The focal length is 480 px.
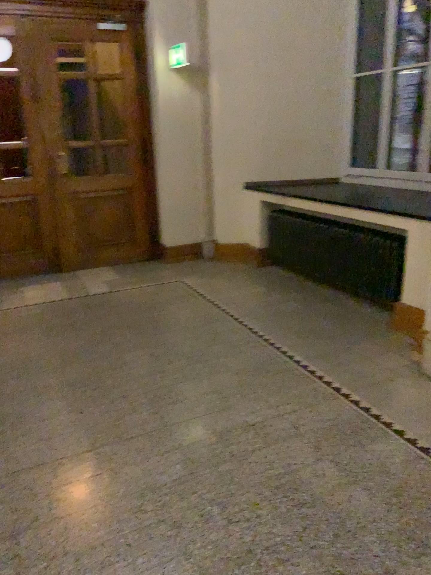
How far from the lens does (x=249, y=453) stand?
2320 millimetres

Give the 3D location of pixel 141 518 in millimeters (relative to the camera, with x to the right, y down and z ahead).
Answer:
(-298, 969, 1951)

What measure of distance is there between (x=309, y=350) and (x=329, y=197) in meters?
1.87

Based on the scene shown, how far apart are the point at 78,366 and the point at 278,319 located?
163 centimetres

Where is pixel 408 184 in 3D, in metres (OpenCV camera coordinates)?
(2.01, -1.00, 4.95)

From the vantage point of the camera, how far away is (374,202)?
14.0 ft

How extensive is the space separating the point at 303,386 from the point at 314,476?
796 millimetres

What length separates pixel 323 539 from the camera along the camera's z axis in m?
1.83

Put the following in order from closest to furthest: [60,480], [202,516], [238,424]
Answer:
[202,516] → [60,480] → [238,424]

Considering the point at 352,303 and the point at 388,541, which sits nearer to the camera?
the point at 388,541

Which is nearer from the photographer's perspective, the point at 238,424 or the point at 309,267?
the point at 238,424

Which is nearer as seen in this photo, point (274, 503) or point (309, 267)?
point (274, 503)

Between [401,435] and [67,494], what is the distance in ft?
5.33

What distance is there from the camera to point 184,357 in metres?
3.35

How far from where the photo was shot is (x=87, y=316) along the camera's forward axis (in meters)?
4.12

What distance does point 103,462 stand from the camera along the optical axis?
7.51 feet

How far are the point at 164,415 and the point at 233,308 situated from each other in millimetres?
1688

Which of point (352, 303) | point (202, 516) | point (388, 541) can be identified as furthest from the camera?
point (352, 303)

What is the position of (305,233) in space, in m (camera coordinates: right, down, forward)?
(0.92, -0.48, 4.85)

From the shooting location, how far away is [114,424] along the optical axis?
259cm

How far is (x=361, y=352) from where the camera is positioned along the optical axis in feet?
10.9

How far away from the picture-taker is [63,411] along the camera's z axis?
2729mm

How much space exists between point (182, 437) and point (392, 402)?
1204 millimetres
